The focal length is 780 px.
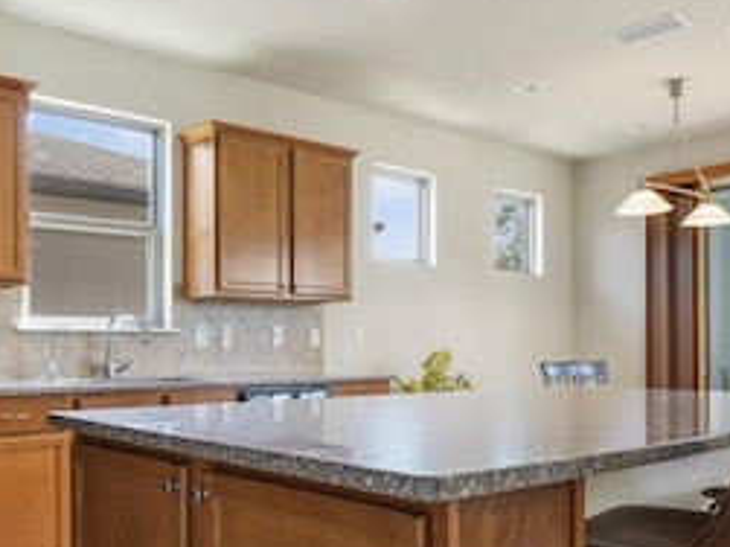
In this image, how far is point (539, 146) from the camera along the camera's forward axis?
710cm

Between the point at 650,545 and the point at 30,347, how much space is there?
10.3 ft

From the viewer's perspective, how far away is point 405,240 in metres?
6.11

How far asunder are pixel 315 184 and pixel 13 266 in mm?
2018

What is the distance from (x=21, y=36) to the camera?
390 cm

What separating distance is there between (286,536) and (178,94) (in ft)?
12.6

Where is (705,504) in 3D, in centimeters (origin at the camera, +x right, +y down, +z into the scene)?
(94, 67, 240)

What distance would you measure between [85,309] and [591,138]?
14.6 ft

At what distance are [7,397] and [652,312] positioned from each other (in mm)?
5369

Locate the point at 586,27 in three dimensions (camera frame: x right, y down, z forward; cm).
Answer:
(109, -126, 451)

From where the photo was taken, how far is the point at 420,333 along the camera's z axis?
19.7 ft

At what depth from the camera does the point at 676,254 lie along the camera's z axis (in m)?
6.85

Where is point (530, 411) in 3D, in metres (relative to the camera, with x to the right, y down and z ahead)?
(0.40, 0.36, 2.07)

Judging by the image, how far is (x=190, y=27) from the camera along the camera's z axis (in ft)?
13.6

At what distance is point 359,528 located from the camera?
1.11 m

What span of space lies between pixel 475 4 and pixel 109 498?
328 centimetres

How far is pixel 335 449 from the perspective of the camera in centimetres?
126

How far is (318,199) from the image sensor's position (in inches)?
192
